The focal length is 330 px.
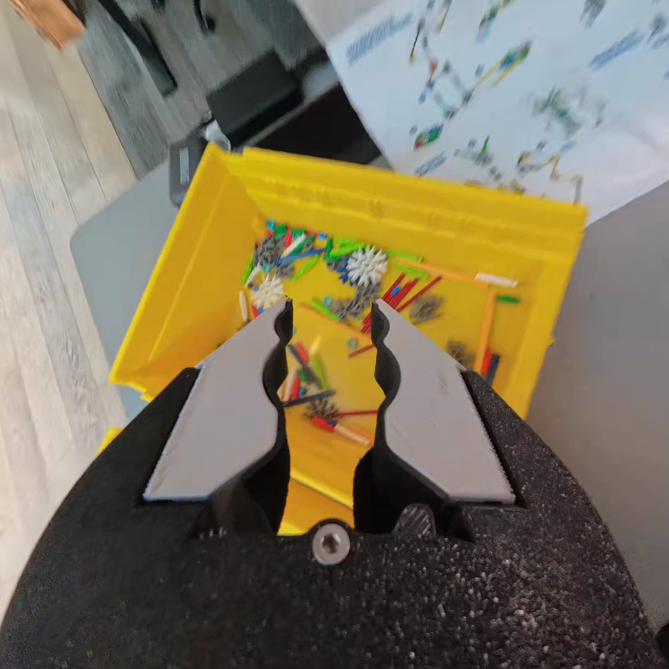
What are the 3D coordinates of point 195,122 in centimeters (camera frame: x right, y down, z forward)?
(-57.1, -87.0, 135.2)

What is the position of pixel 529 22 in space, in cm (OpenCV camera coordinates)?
(18.8, -30.1, 31.6)

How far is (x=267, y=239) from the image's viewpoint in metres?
0.35

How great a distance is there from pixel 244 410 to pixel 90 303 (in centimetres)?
44.1

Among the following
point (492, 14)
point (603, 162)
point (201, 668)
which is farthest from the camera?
point (492, 14)

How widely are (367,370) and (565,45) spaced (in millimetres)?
363

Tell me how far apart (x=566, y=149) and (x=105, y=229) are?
0.53m

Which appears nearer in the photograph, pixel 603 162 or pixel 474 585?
pixel 474 585

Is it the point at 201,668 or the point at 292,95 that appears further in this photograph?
the point at 292,95

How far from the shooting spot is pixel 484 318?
279 millimetres

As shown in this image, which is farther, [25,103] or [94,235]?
[25,103]

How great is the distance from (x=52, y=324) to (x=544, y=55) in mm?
1747

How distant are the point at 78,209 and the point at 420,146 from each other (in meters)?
1.69

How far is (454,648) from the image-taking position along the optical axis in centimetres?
4.1

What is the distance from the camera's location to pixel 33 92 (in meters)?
1.69

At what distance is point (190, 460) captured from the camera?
0.07m

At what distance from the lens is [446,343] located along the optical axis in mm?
288

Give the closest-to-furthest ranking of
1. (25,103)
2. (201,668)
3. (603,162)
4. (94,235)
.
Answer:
(201,668)
(603,162)
(94,235)
(25,103)

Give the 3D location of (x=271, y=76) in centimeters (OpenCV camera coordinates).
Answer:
(-7.0, -29.1, 37.1)

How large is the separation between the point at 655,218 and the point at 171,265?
15.73 inches

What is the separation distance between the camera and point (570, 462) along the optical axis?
9.89 inches

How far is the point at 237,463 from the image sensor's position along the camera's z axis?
69 mm

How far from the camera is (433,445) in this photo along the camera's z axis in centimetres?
7.3
